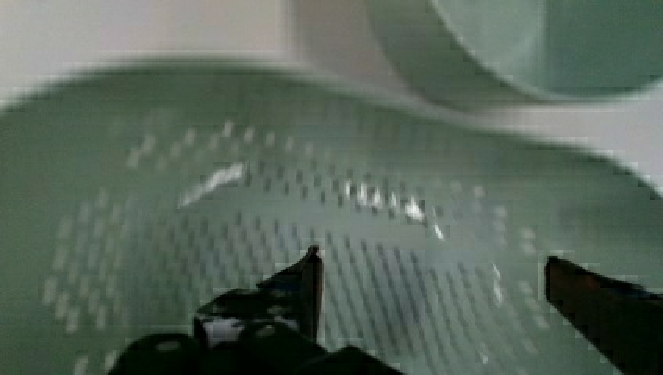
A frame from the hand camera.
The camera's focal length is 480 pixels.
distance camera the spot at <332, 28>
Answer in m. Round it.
0.24 metres.

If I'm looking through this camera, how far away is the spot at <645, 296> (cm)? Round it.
13 centimetres.

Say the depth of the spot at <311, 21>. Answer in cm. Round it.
24 centimetres.

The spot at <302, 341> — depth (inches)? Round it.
4 inches.

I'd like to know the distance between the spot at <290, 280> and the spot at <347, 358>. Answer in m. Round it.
0.05 metres.

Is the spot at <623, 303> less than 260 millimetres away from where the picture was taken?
Yes.

